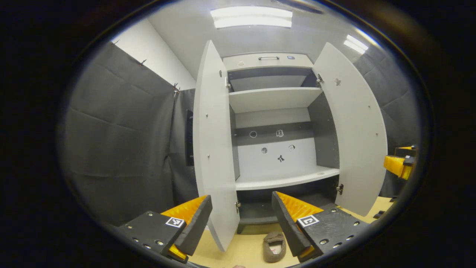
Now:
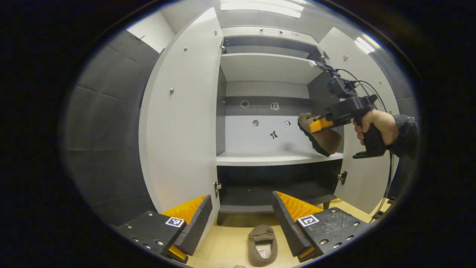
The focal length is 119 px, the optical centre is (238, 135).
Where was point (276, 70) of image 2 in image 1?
[277, 101]
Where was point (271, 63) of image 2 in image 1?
[272, 96]
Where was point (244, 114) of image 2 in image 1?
[254, 143]
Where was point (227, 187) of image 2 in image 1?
[245, 204]
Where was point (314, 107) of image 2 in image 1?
[315, 128]
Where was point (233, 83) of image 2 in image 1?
[241, 115]
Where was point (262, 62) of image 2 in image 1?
[264, 96]
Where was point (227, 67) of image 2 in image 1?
[234, 102]
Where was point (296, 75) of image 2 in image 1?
[296, 101]
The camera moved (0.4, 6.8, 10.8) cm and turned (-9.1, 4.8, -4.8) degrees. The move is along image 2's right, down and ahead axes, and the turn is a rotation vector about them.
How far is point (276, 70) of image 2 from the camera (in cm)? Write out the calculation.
In image 1: (277, 101)
Lens distortion: too large to triangulate
Depth ≈ 50.1 cm
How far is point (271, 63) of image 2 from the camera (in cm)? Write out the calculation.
In image 1: (272, 96)
Lens distortion: too large to triangulate
Depth ≈ 44.1 cm
